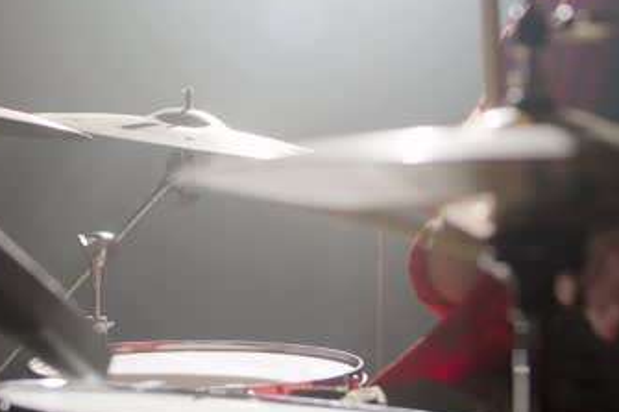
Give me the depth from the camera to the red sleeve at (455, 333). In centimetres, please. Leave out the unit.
130.7
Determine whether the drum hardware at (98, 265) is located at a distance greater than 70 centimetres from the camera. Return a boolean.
True
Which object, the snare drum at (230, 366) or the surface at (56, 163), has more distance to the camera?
surface at (56, 163)
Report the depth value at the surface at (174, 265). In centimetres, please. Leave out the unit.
227.2
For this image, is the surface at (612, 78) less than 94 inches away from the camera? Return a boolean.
True
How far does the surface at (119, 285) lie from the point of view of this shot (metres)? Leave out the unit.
2.243
